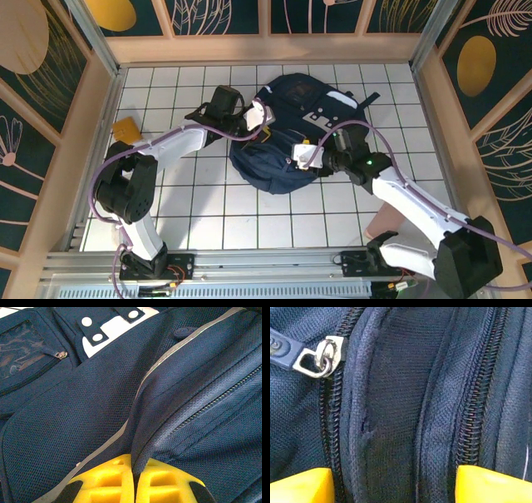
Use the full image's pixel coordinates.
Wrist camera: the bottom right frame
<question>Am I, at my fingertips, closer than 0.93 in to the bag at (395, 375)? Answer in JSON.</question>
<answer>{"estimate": false}</answer>
